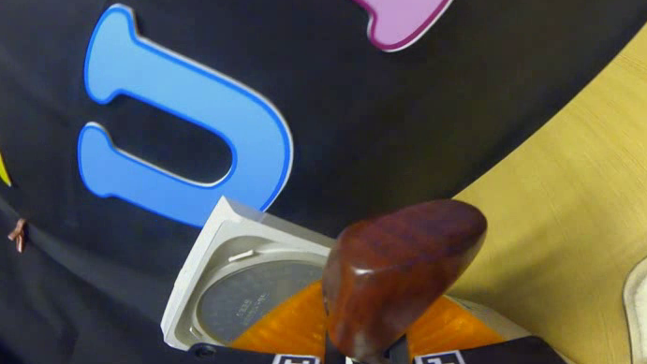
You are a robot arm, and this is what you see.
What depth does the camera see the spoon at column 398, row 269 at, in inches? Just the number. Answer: 2.5
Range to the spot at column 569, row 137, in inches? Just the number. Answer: 14.1
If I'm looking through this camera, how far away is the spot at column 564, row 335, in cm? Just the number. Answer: 23.6
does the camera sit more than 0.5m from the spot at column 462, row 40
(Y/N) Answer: N.
